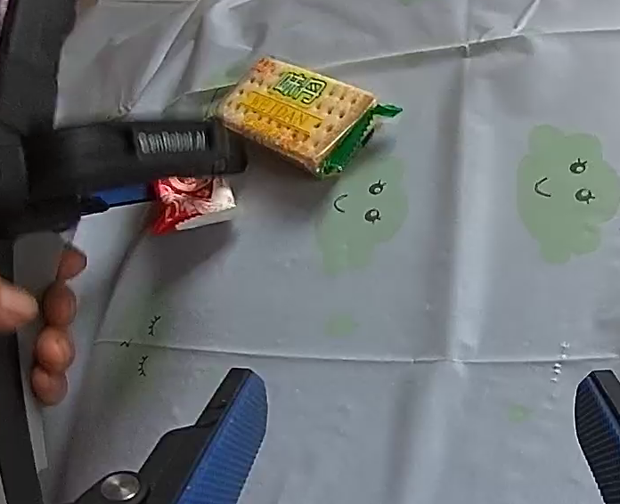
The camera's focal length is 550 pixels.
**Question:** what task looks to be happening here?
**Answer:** picking up or moving snack packets

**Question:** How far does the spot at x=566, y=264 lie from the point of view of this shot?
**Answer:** Roughly 193 mm.

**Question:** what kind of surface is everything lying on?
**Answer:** it's a creased, pale grey cover with green smiley-faced shapes printed on it.

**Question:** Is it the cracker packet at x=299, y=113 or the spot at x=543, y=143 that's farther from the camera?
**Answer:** The cracker packet at x=299, y=113.

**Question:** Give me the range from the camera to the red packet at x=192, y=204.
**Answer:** Roughly 272 mm.

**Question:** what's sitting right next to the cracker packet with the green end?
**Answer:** a small red and white packet

